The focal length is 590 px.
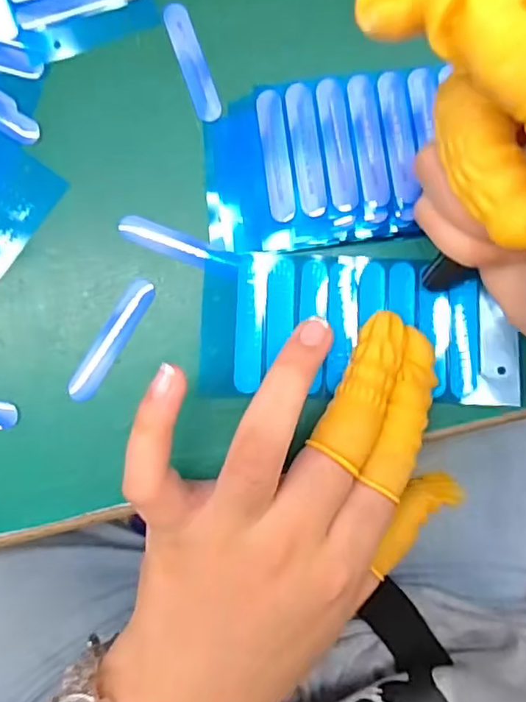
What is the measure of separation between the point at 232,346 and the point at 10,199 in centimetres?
10.4

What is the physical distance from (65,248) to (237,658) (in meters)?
0.156

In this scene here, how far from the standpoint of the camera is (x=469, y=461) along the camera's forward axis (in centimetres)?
41.0

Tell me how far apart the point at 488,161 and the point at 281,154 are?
0.292 feet

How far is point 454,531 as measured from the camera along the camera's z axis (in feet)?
1.334

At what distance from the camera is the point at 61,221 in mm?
226

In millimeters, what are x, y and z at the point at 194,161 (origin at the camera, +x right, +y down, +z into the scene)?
(-27, -75, 226)

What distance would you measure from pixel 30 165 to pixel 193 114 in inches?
2.63

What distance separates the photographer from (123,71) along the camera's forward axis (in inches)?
8.91

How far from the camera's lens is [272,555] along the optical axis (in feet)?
0.644

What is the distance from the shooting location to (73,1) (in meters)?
0.221

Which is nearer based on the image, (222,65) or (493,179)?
(493,179)

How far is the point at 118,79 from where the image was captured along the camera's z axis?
8.92 inches

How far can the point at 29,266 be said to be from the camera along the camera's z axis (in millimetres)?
226

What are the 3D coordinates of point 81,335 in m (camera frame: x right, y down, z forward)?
(-0.069, -0.007, 0.226)

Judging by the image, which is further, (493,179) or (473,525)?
(473,525)

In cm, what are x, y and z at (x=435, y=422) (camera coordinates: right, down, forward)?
(6.6, 2.6, 22.9)

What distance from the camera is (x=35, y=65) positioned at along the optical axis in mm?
223

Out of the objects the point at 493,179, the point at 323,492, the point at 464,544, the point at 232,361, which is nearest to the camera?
the point at 493,179

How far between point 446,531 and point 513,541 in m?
0.050

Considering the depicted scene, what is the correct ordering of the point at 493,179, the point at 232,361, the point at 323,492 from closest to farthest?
the point at 493,179
the point at 323,492
the point at 232,361

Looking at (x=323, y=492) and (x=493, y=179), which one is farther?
(x=323, y=492)

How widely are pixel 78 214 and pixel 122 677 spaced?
0.544ft
